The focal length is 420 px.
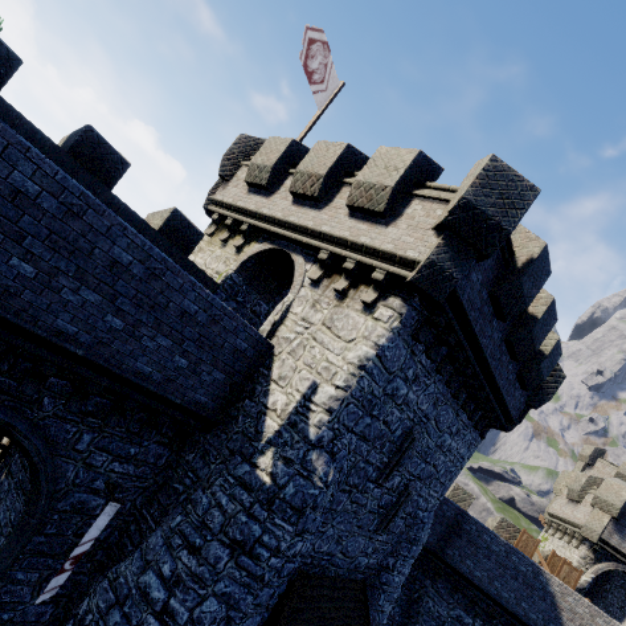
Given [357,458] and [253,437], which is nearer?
[253,437]

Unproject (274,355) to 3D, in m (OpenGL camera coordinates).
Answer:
(-1.05, -1.16, -11.32)

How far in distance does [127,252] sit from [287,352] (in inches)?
189

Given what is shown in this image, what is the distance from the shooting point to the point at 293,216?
43.5ft

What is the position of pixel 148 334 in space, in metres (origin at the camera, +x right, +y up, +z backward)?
(-3.53, -0.46, -8.84)

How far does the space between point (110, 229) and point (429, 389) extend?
9.12 metres

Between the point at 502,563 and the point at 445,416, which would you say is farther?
the point at 502,563

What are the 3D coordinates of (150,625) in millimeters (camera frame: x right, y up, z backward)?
(-3406, -6540, -8106)

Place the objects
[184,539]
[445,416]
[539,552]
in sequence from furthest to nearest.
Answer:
[539,552], [445,416], [184,539]

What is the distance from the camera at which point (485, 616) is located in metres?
20.1

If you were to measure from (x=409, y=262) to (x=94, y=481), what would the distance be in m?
9.15

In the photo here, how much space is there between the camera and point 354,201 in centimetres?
1173

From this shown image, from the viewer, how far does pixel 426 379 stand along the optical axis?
38.8ft

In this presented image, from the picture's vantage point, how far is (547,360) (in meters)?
14.8

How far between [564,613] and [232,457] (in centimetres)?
1966

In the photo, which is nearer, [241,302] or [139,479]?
[139,479]

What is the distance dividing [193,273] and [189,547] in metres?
7.80

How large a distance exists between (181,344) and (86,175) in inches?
193

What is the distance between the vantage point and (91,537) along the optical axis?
8.98 metres

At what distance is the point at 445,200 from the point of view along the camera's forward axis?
10473mm

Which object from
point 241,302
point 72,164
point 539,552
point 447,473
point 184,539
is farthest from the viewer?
point 539,552

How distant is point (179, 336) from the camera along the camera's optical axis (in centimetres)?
937

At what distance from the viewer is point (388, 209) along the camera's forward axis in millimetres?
11114
